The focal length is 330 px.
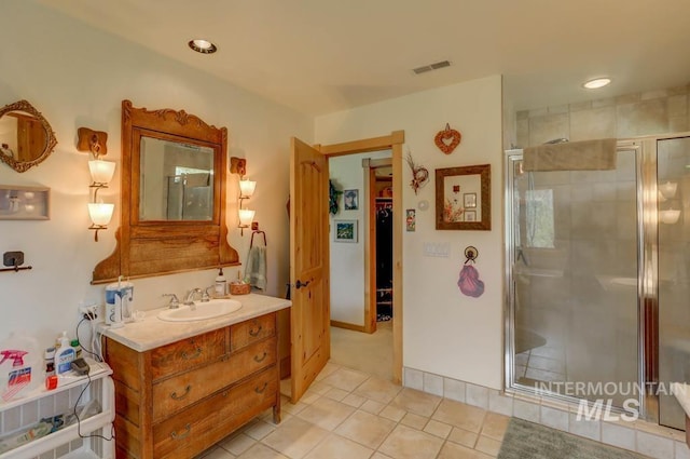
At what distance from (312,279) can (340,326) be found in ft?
5.95

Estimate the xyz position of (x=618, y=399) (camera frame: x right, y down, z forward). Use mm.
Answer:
(1918, 1188, 2281)

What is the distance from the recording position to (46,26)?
1.71m

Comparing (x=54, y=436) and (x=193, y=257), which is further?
(x=193, y=257)

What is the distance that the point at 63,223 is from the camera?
5.79ft

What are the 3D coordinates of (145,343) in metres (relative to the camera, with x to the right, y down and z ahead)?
(-0.95, 0.54, 1.54)

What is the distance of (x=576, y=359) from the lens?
2.56 metres

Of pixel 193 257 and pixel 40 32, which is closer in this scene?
pixel 40 32

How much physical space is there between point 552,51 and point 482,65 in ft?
1.39

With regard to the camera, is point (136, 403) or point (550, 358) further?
point (550, 358)

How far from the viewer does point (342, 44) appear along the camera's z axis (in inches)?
81.2

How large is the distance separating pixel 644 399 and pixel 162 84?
3835 millimetres

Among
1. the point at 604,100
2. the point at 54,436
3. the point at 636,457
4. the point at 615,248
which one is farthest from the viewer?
the point at 604,100

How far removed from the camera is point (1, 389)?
4.66 ft

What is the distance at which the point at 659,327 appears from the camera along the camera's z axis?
7.00ft

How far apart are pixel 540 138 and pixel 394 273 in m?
2.00

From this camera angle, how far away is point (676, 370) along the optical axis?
83.4 inches

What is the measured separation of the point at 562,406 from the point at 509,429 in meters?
0.41

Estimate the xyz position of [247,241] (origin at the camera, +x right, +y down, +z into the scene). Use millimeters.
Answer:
(-827, 101, 2756)

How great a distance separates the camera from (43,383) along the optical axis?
1.52 metres

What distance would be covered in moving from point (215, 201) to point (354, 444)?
6.44ft

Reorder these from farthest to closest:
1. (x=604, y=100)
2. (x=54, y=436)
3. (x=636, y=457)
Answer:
(x=604, y=100) → (x=636, y=457) → (x=54, y=436)

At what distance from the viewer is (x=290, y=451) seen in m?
2.04
